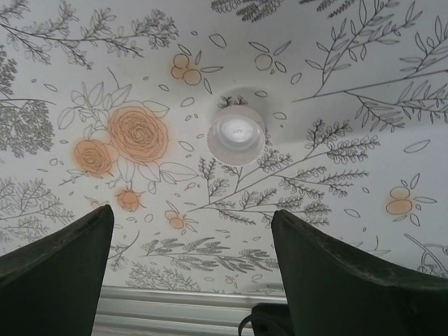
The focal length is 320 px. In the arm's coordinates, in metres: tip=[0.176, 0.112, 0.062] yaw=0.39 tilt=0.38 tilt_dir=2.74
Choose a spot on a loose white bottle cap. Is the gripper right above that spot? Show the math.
Loose white bottle cap: at (236, 135)
Spot straight below the gripper: (217, 156)
Offset right in the image ~ 0.011 m
Offset up in the image ~ 0.018 m
Image right, in the arm's axes = (cos(yaw), sin(yaw)) = (cos(0.39), sin(0.39)) = (0.925, 0.380)
Image up, in the arm's axes = (-sin(yaw), cos(yaw)) = (-0.380, 0.925)
Move = offset right * image right + offset up * image up = 0.011 * (0.925, 0.380) + 0.018 * (-0.380, 0.925) = (0.003, 0.021) m
Target = tip + move = (0.176, 0.112) + (0.003, 0.021) = (0.179, 0.133) m
Distance to move = sqrt(0.003**2 + 0.021**2) = 0.021 m
Lined up (within 0.02 m)? 0.021 >= 0.02, so no
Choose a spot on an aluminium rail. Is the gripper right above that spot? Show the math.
Aluminium rail: at (179, 304)
Spot straight below the gripper: (217, 156)
Offset right in the image ~ -0.029 m
Offset up in the image ~ -0.163 m
Image right, in the arm's axes = (cos(yaw), sin(yaw)) = (cos(0.39), sin(0.39)) = (0.925, 0.380)
Image up, in the arm's axes = (-sin(yaw), cos(yaw)) = (-0.380, 0.925)
Move = offset right * image right + offset up * image up = -0.029 * (0.925, 0.380) + (-0.163) * (-0.380, 0.925) = (0.035, -0.162) m
Target = tip + move = (0.176, 0.112) + (0.035, -0.162) = (0.211, -0.050) m
Distance to move = sqrt(0.035**2 + (-0.162)**2) = 0.166 m
Lined up (within 0.02 m)? 0.166 >= 0.02, so no
